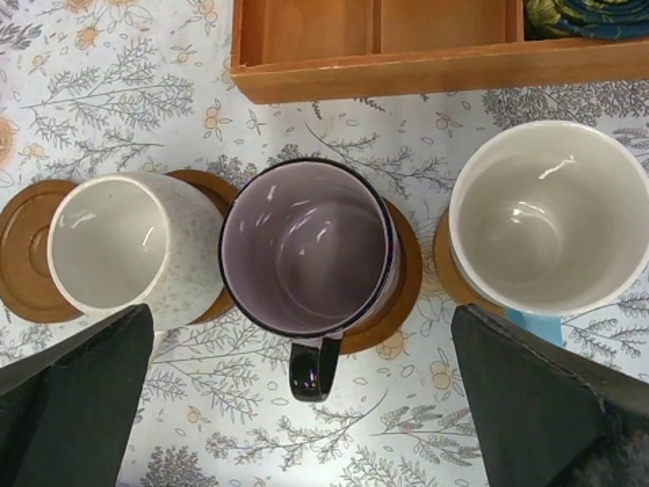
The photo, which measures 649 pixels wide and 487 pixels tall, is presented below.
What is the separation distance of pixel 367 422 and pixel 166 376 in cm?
14.4

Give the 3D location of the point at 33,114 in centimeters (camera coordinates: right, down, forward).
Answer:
(-23.5, -10.4, 42.0)

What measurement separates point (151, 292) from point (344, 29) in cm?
22.3

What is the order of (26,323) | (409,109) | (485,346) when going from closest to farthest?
(485,346) < (409,109) < (26,323)

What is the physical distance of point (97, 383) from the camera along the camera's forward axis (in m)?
0.109

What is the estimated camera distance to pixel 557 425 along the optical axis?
3.53 inches

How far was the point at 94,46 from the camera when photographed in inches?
16.32

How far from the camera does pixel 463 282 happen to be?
0.327m

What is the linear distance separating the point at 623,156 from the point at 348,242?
0.165 metres

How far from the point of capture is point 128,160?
39.6 centimetres

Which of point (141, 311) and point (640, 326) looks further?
point (640, 326)

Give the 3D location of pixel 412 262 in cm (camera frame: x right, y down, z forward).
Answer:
(5.4, 1.2, 33.3)

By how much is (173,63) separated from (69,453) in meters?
0.355

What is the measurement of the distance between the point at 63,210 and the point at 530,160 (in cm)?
25.0

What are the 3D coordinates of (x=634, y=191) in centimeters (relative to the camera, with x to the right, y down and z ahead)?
(12.9, -2.1, 22.5)

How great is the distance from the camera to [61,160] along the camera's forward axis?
0.408 m

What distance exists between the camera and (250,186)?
0.268 metres

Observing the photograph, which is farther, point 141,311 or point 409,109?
point 409,109

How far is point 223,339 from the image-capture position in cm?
36.3

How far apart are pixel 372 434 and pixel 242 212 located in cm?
16.6

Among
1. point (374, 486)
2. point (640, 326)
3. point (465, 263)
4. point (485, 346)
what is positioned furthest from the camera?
point (374, 486)

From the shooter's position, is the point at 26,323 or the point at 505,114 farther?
the point at 26,323

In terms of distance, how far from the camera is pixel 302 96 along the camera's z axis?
36.3 centimetres
